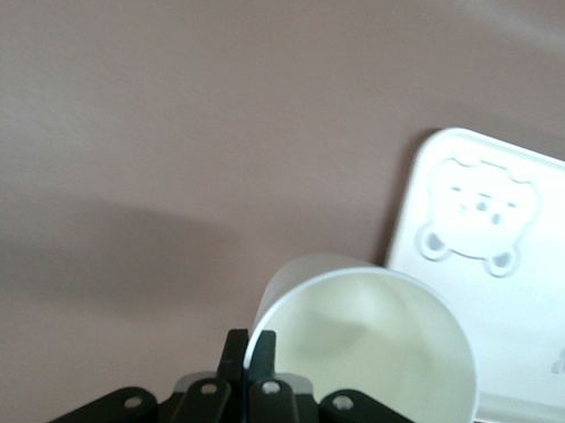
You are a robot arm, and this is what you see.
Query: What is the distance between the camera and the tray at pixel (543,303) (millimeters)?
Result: Approximately 364mm.
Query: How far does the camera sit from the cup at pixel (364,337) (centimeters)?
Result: Approximately 20.2cm.
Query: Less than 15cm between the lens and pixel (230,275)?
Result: No.
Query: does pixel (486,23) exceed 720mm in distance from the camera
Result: No.
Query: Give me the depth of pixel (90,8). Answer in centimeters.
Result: Approximately 28.5cm.
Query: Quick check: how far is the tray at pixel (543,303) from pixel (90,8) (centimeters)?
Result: Approximately 41.3cm.
